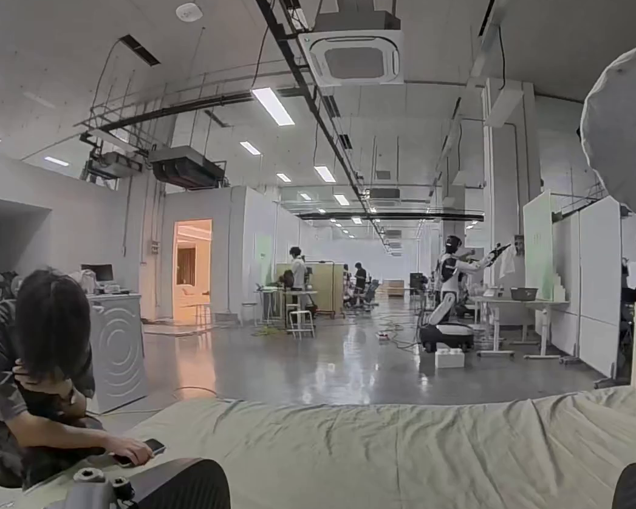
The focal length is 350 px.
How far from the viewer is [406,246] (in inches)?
288.42

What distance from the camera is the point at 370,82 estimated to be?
12.247ft

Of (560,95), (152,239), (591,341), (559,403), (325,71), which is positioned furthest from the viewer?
(152,239)

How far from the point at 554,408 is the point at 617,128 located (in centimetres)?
116.1

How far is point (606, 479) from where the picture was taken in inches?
18.44

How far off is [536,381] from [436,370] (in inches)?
42.32

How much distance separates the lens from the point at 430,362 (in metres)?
3.73

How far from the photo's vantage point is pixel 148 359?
4.14 metres

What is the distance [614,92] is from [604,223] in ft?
7.19

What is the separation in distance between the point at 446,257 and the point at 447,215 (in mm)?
3042

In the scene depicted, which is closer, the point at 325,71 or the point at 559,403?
the point at 559,403

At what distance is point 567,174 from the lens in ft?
18.62

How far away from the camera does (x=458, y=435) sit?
0.87m

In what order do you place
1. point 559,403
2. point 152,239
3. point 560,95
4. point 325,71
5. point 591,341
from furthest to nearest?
point 152,239
point 560,95
point 325,71
point 591,341
point 559,403

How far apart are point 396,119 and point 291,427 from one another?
759.1cm

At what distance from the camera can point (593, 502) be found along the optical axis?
413 mm

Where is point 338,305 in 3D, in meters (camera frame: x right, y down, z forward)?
(0.402, 1.061, 7.177)

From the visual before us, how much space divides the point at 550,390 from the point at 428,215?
5275 millimetres

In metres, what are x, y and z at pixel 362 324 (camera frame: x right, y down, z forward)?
(0.849, 1.359, 6.600)

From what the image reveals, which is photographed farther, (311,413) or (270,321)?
(270,321)

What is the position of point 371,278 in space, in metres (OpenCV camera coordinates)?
(1.125, 0.506, 7.285)

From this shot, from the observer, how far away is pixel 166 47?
5489mm

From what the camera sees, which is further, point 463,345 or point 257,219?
point 257,219
